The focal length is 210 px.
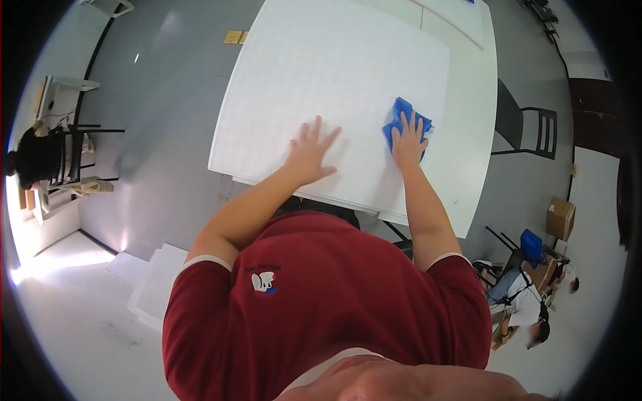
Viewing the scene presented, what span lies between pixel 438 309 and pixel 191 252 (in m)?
0.324

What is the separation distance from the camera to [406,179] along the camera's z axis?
17.58 inches

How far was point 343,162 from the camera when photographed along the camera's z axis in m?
0.505

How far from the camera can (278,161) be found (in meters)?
0.479

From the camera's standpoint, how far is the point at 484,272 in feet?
4.492

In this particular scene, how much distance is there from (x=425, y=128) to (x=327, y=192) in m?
0.316

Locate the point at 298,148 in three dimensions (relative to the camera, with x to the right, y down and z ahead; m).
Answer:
(-0.041, -0.104, 0.415)

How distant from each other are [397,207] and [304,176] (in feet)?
0.970

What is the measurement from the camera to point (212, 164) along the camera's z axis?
0.462 metres

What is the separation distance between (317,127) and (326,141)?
0.043 meters

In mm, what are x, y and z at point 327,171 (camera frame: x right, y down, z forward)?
(20, -60, 442)

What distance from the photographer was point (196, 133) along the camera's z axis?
960 millimetres

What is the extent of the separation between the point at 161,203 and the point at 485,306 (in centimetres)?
150.3

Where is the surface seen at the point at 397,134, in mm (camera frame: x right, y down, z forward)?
(191, -159, 459)

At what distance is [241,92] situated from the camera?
429mm

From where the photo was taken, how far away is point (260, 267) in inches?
7.78

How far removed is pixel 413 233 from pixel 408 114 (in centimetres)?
29.9

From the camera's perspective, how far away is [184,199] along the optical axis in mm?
1078
